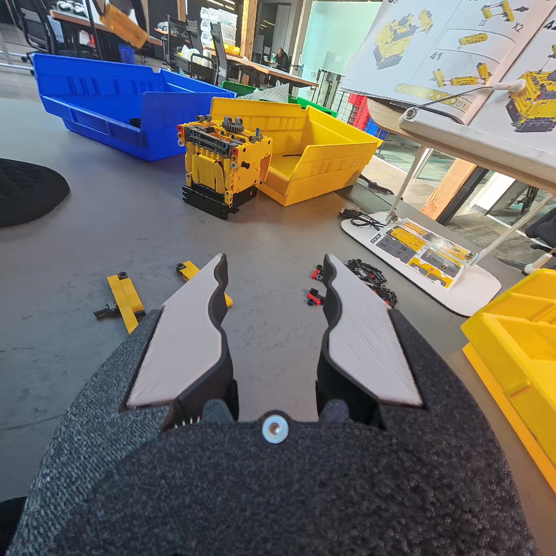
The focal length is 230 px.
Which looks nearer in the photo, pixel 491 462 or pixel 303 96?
pixel 491 462

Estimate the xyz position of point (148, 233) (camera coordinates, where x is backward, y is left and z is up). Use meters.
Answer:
(-0.272, 0.152, 0.052)

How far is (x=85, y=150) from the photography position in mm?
392

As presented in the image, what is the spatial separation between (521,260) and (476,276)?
2.721 meters

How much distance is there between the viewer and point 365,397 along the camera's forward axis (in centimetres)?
6.3

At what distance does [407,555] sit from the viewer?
1.44 inches

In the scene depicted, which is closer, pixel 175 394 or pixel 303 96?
pixel 175 394

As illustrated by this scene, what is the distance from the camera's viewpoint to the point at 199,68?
2.015 m

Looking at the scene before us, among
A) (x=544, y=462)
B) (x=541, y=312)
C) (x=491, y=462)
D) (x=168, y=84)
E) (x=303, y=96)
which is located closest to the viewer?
(x=491, y=462)

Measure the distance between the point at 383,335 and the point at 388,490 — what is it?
0.147 ft

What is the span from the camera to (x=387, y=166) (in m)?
3.751

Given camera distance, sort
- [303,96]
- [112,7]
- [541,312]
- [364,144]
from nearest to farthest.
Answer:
[541,312] → [112,7] → [364,144] → [303,96]

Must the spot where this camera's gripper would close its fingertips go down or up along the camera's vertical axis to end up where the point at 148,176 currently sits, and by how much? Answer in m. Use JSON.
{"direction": "up", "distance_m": 0.148}

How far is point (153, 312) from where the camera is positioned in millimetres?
89

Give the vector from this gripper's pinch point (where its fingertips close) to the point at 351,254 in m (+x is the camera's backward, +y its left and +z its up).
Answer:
(-0.183, -0.106, 0.019)

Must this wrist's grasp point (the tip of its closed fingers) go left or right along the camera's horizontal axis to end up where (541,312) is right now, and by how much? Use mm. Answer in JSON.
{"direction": "right", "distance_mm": 238}

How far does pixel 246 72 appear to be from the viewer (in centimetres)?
310.4

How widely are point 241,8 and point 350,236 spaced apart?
7.396m

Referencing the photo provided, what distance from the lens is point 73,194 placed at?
0.971 ft

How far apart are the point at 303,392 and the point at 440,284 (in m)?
0.259

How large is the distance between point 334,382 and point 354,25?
6.208 metres

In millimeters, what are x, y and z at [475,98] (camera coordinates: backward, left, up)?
(-240, -203, 185)

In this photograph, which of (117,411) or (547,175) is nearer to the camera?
(117,411)

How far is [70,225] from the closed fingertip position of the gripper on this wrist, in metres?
0.251

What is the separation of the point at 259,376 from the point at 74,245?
22.5 cm

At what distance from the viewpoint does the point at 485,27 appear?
0.756ft

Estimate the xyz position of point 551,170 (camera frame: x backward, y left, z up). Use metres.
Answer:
(-0.218, -0.255, 0.100)
